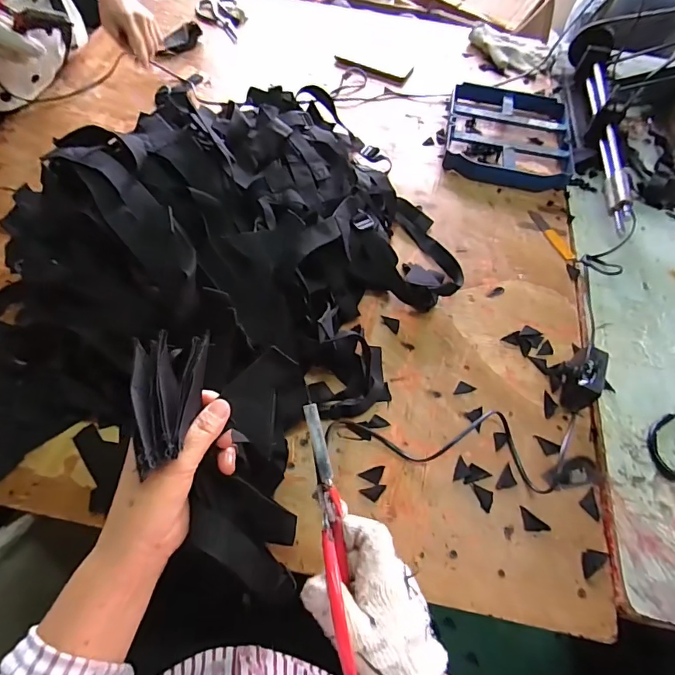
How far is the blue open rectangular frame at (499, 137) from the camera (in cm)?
79.3
